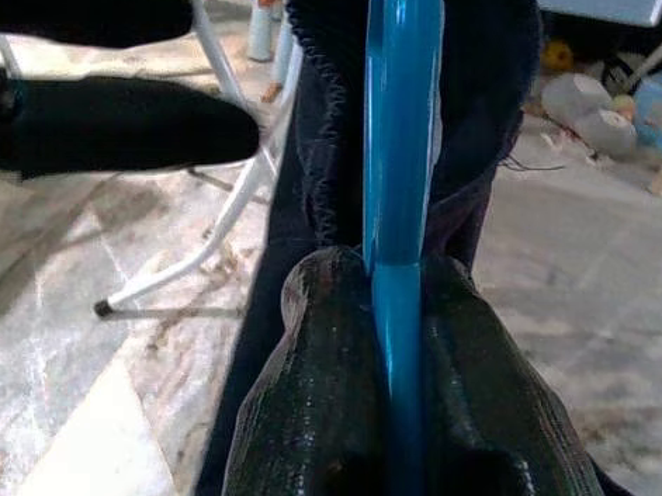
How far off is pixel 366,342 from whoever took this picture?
Around 70 millimeters.
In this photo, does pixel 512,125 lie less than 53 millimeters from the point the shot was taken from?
No.
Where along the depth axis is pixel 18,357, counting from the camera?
Its depth is about 1008 millimeters.
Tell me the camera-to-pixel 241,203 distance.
Its depth is about 993 millimeters.
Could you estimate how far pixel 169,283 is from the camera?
Depth: 1179 millimeters.
